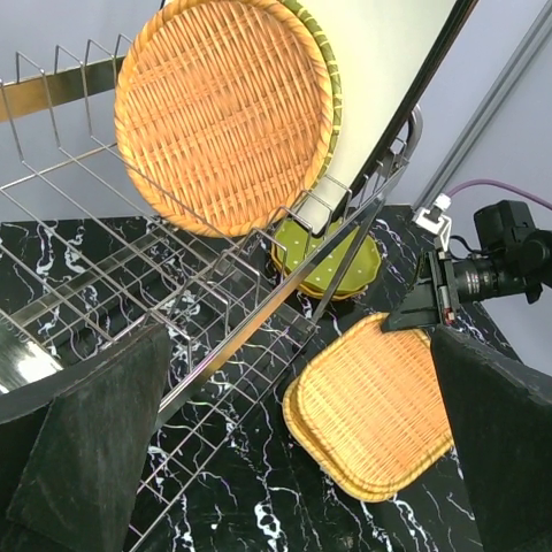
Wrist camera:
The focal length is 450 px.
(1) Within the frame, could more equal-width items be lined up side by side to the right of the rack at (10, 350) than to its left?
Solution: yes
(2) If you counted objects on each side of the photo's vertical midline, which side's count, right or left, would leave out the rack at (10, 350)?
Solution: right
